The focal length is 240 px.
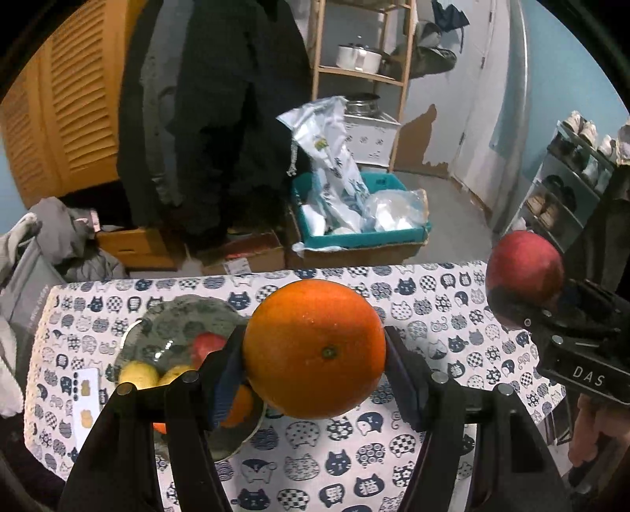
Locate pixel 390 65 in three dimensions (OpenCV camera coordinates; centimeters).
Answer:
(28.2, -72.9, 62.0)

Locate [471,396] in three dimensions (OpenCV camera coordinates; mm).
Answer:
(55, 45, 61)

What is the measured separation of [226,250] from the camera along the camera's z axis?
0.784 m

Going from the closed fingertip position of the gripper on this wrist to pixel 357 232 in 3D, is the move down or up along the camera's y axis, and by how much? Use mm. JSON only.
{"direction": "up", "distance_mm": 117}

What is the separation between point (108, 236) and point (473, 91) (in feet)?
7.638

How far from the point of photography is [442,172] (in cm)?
168.9

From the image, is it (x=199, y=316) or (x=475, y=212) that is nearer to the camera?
(x=199, y=316)

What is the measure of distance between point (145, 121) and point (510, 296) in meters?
0.654

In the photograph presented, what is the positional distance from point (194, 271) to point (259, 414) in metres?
0.752

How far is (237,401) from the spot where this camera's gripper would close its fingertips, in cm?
18.5

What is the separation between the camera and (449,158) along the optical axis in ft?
5.246

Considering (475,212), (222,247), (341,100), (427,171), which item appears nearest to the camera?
(341,100)

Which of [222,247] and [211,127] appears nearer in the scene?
[211,127]

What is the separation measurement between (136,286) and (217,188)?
29.7 cm

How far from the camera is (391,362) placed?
0.087 meters

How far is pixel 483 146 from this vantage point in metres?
1.309

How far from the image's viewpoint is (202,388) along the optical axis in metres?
0.066

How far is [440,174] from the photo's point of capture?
1702mm

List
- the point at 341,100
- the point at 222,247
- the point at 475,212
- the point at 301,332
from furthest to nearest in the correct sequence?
1. the point at 475,212
2. the point at 222,247
3. the point at 341,100
4. the point at 301,332

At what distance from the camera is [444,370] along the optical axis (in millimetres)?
338

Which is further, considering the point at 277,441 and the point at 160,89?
the point at 160,89

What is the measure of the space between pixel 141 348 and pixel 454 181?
7.088ft

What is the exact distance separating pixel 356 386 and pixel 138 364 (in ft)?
1.030

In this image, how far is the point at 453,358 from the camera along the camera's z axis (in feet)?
1.156

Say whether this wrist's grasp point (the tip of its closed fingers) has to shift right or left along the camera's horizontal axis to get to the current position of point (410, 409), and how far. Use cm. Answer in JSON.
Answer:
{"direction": "right", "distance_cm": 3.1}

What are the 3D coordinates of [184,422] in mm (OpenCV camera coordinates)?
(-36, 43, 49)

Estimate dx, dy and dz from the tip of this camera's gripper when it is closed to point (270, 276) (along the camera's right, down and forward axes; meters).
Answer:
(-0.072, -0.017, 0.274)
